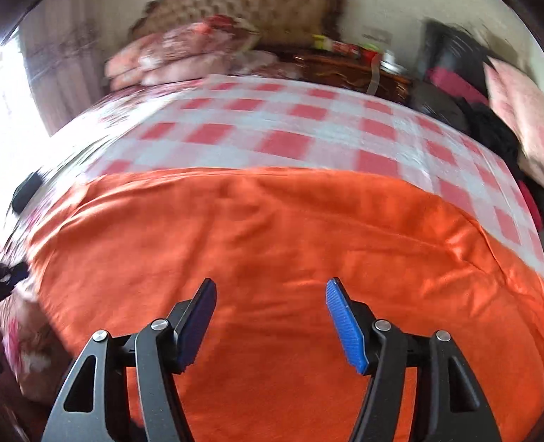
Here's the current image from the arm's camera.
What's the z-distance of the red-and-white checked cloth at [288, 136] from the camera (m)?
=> Looking through the camera, the red-and-white checked cloth at [288, 136] is about 0.27 m away.
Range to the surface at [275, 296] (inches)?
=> The range from the camera to the surface at [275, 296] is 5 in.
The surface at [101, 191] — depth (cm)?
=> The camera sees the surface at [101, 191] at a depth of 23 cm.
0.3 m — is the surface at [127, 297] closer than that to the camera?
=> yes
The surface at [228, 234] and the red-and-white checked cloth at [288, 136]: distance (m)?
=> Straight-line distance, the surface at [228, 234] to the red-and-white checked cloth at [288, 136]: 0.17 m.
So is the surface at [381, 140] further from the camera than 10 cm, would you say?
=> yes
